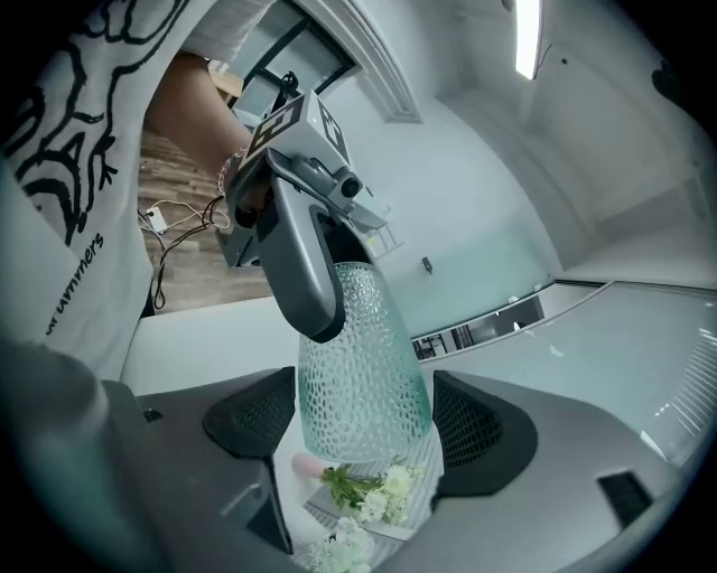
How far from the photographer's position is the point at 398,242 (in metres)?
2.125

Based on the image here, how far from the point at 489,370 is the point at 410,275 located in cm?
149.6

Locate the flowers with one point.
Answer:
(364, 487)

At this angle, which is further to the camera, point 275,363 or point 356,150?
point 356,150

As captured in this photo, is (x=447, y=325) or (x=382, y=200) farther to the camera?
(x=382, y=200)

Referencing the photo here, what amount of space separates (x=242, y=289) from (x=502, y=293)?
2435mm

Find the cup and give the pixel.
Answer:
[359, 370]

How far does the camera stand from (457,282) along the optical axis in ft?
5.755

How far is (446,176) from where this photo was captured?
1.710 m

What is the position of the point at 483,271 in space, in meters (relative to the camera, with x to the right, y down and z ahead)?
(1.368, -0.179, 1.593)

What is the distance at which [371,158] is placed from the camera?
221.1 centimetres

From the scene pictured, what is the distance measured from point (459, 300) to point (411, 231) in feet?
3.349

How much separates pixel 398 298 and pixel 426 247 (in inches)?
28.65

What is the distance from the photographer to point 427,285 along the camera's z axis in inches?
76.78

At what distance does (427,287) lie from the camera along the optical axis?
1.951 metres

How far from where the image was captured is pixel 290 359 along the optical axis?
1.513 ft

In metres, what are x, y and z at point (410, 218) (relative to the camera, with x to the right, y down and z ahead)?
(0.666, -0.877, 2.004)

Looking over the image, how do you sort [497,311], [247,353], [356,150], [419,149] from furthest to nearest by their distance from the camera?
[356,150], [419,149], [497,311], [247,353]

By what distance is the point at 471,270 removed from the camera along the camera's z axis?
1667 millimetres
